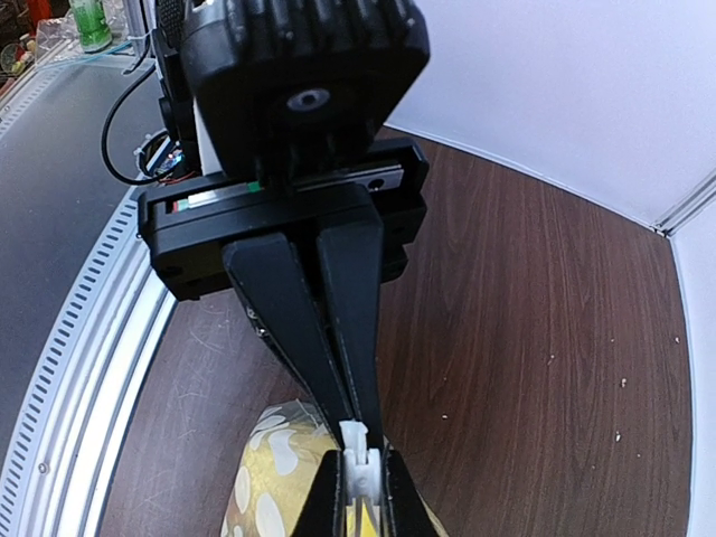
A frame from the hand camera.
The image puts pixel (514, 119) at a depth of fifty-two centimetres.
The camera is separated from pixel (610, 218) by fifty-two centimetres.
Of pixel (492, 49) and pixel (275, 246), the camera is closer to pixel (275, 246).
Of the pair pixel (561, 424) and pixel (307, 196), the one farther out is pixel (561, 424).
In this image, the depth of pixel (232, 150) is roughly seven centimetres.
